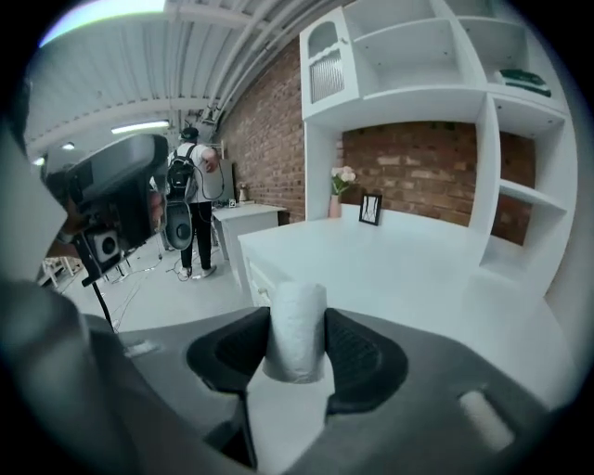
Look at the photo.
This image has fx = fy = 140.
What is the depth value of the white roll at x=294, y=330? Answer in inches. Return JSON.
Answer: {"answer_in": 3.5}
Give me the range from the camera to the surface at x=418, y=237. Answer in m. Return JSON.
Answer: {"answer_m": 0.513}
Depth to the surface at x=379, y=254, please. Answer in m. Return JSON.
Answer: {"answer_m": 0.382}
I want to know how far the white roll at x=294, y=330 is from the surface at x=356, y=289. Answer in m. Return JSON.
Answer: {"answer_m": 0.200}
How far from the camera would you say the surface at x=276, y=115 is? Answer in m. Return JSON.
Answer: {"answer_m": 1.188}
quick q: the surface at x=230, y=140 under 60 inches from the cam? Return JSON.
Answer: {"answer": false}
